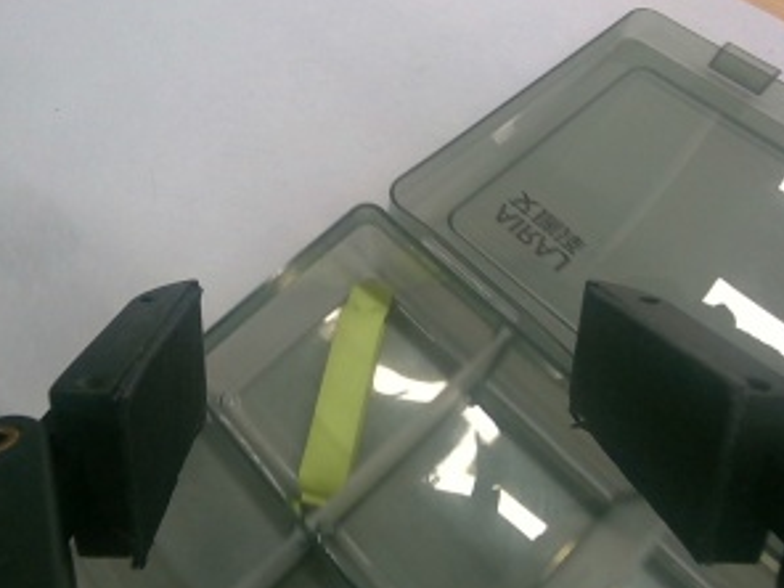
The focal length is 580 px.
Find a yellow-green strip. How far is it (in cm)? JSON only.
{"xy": [345, 385], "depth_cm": 16.0}
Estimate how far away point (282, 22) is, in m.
0.233
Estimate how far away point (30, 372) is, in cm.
18.2
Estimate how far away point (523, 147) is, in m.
0.200
